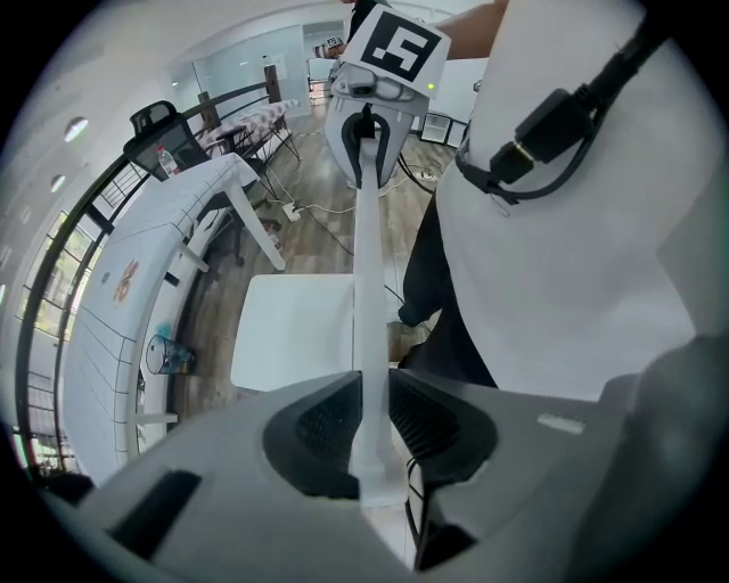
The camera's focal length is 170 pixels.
How far away does the surface at (480, 392) sit from the point where this was shot, in cm? No need to be exact.
Answer: about 6 cm
Find out if the surface at (306, 262) is farther than 230 cm from the camera
(Y/N)
Answer: N
Is the surface at (409, 229) less than 200 cm out from the lens? (Y/N)
Answer: Y
The surface at (278, 149) or the surface at (398, 288): which one is nearer the camera?
Answer: the surface at (398, 288)
In this picture, how far from the camera is the surface at (289, 262), in cm? No need to be exact.
Answer: about 112 cm
does the surface at (400, 245) sit further than 280 cm away from the lens
(Y/N)
Answer: N
